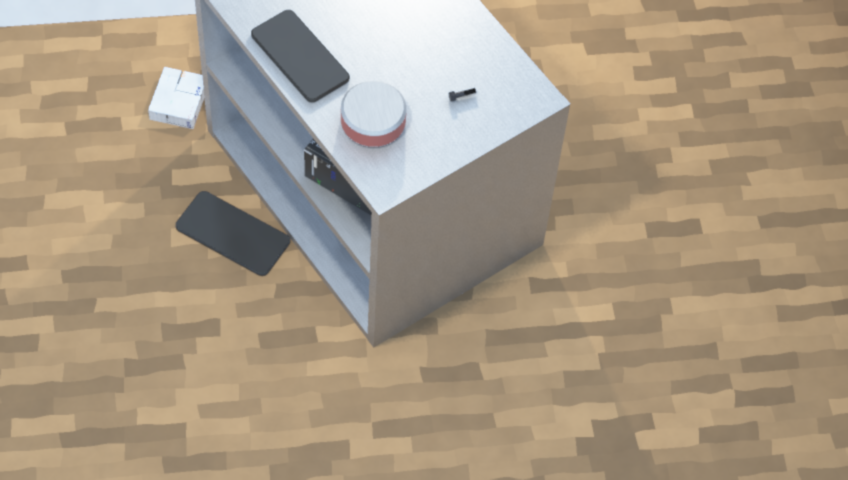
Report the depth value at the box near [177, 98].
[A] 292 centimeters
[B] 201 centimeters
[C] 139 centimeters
A
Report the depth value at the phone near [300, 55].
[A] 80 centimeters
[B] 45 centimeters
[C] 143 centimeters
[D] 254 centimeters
D
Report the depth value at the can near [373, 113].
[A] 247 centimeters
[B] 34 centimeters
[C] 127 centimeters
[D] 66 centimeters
A
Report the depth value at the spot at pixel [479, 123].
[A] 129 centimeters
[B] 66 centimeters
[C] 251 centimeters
C
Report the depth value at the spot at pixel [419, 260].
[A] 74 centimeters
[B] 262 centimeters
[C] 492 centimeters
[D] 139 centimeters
B
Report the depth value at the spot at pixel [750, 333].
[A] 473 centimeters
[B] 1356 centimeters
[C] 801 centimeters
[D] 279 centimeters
D
